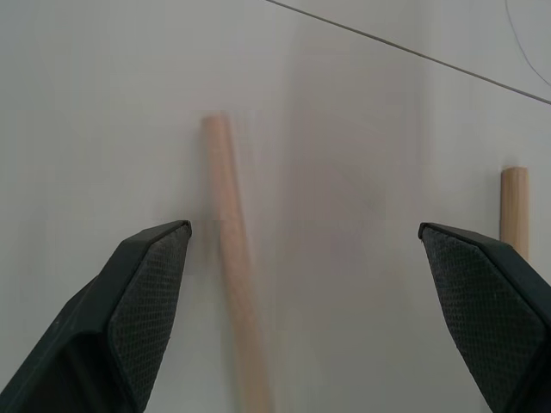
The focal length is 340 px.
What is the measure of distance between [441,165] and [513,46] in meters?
0.072

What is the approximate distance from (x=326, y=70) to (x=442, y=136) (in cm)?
5.3

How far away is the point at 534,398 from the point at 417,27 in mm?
140

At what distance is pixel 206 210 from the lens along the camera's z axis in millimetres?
111

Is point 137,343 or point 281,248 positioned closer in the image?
point 137,343

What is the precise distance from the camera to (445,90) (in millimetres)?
140

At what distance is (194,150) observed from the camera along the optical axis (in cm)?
11.3

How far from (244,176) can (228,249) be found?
2.5 centimetres

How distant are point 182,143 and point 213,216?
0.027m

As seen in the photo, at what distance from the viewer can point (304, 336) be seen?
11.0 cm

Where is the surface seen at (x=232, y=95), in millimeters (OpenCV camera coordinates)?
(-15, -40, 120)

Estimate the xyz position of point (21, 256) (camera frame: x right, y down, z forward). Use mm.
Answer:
(-77, 15, 103)

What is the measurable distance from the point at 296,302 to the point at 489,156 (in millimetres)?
98

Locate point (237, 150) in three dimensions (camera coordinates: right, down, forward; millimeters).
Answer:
(-13, -20, 116)

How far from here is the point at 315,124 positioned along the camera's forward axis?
0.410ft

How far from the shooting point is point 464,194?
0.131 meters

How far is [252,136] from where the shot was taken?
0.388ft

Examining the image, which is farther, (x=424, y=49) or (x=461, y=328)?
(x=424, y=49)

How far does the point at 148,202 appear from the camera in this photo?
0.108 metres

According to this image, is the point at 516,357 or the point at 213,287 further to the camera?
the point at 213,287

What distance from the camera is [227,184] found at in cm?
11.3
